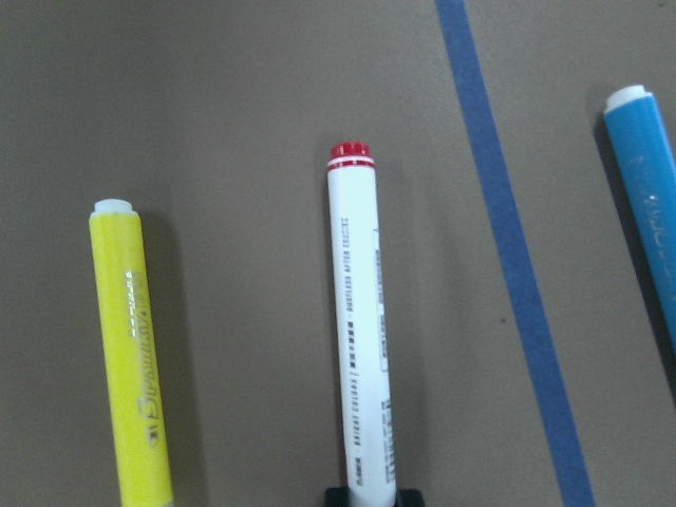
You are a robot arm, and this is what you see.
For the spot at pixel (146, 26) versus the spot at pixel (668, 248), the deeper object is the spot at pixel (146, 26).
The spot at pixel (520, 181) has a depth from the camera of 167 mm.
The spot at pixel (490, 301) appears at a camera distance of 163 mm.
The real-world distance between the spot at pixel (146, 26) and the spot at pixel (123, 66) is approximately 17 mm.
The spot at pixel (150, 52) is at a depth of 177 mm.
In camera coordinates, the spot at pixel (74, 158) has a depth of 174 mm.
